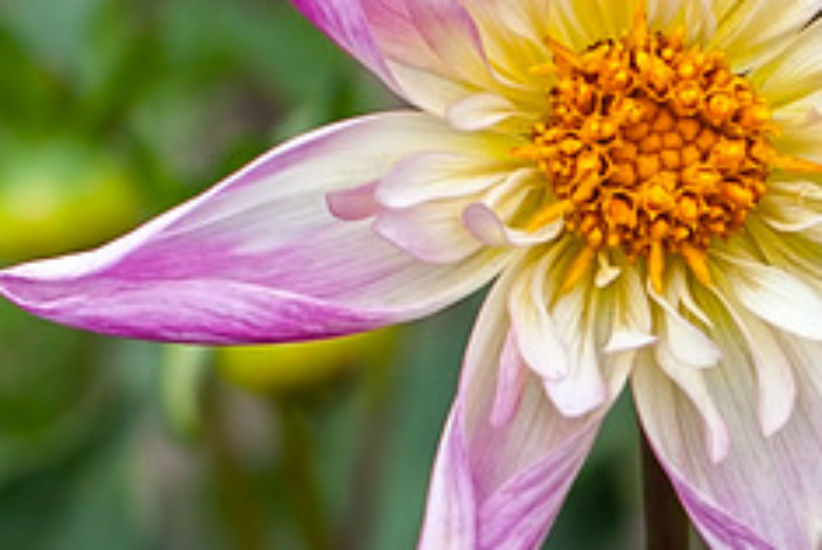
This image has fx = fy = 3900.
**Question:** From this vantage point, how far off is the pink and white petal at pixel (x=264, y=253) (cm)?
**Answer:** 28.8

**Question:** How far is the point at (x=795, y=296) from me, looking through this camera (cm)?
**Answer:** 29.7

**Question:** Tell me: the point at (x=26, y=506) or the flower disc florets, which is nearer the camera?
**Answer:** flower disc florets

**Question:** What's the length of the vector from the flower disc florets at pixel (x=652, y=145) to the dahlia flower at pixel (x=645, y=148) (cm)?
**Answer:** 0.1

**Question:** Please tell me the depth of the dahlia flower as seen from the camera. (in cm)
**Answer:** 30.3

